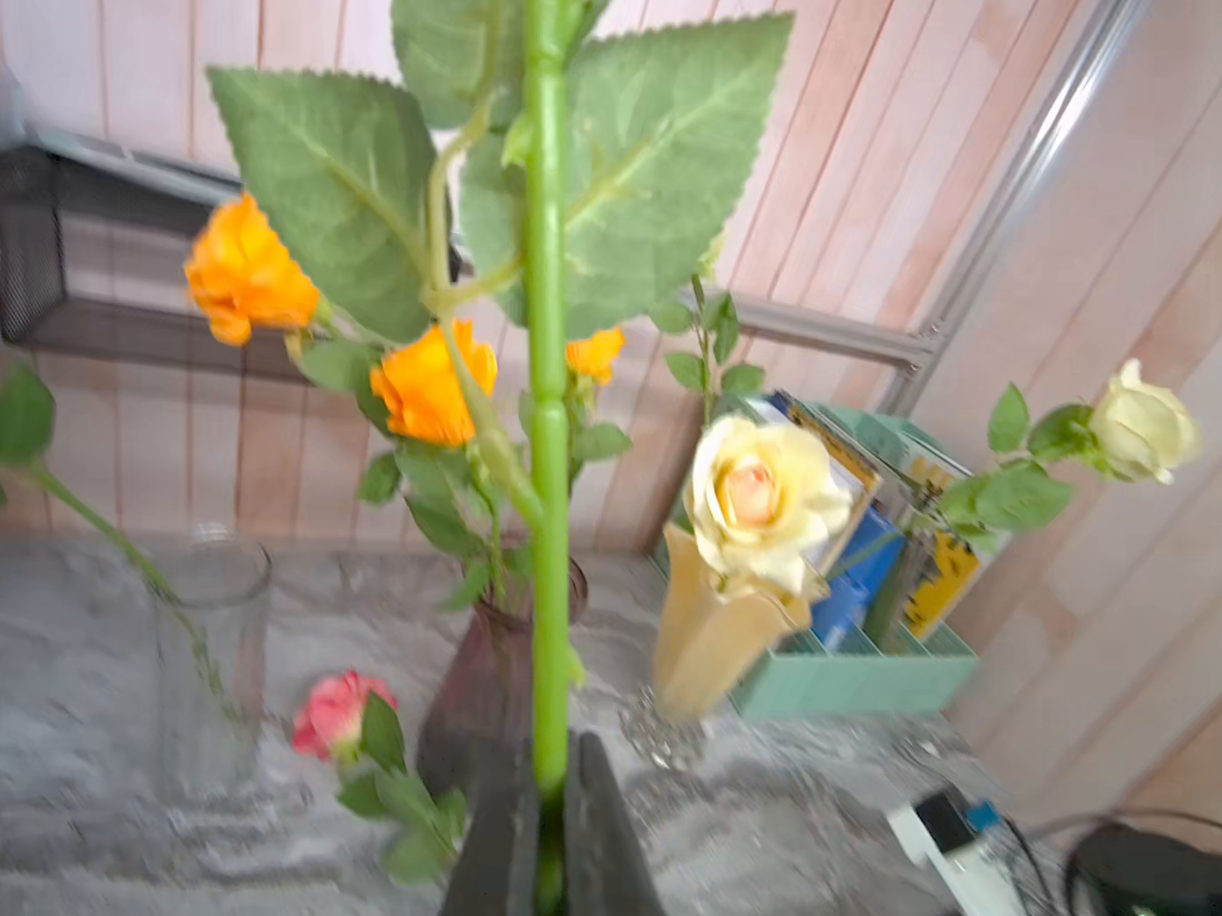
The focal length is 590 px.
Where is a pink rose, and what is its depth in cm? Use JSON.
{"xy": [331, 717], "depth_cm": 49.4}
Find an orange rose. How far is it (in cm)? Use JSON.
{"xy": [250, 285], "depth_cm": 27.4}
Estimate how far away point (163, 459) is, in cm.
65.0
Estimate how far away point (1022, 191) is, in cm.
77.3
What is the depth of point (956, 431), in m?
0.833
